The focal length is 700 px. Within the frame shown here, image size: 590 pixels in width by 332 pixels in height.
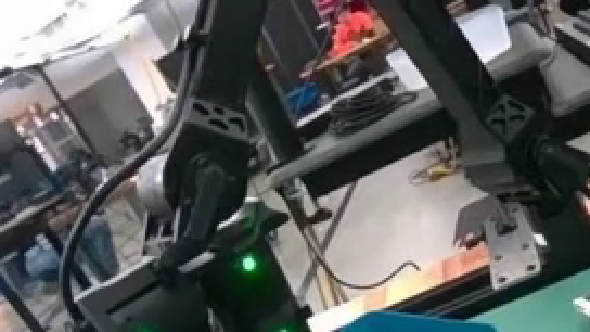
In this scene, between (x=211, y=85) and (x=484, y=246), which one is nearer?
(x=211, y=85)

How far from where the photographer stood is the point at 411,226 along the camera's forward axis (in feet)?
11.853

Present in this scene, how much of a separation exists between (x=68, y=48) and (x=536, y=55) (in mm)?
4944

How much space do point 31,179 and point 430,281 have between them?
4181mm

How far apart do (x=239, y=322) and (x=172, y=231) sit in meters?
0.076

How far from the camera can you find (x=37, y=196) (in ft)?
15.064

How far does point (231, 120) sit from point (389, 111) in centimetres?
60.0

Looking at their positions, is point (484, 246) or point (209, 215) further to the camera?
point (484, 246)

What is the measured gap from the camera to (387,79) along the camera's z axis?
118.6cm

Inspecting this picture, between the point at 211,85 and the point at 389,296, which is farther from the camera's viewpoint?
the point at 389,296

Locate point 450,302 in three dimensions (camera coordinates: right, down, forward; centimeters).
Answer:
(15.9, 13.9, 69.6)

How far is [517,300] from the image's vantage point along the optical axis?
2.090ft

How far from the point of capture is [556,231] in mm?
632

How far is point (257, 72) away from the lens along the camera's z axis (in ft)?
3.713

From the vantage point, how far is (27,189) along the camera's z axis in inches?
179.41

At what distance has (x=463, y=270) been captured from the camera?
2.449ft

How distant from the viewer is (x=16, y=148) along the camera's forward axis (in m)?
4.557

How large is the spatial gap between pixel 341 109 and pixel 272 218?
2.194 feet

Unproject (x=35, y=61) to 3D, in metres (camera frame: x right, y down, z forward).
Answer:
(-1.799, -0.713, 5.461)

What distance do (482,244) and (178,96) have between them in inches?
17.29

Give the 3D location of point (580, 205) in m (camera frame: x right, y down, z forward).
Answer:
(0.268, 0.035, 0.631)
